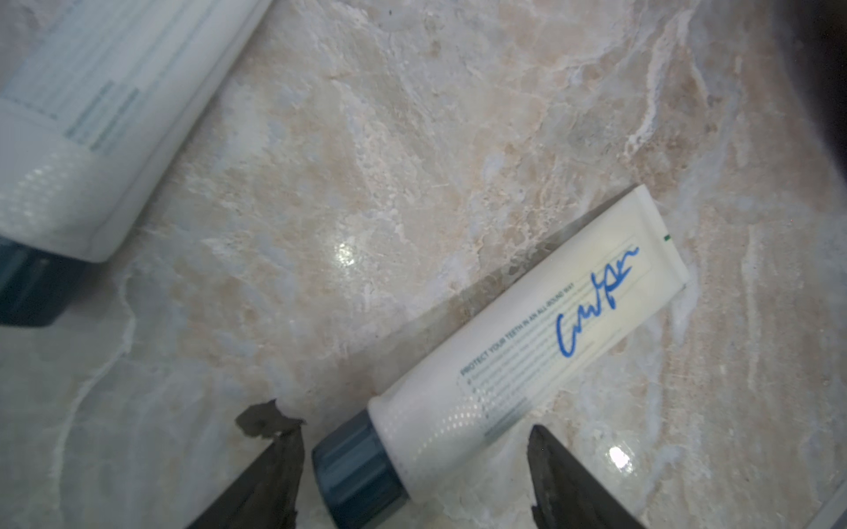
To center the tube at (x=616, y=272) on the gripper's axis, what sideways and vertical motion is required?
8.1 centimeters right and 3.0 centimeters up
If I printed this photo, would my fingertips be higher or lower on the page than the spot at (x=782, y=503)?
higher
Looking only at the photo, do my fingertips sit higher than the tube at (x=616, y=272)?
no
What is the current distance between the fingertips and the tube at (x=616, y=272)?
~9.8 centimeters
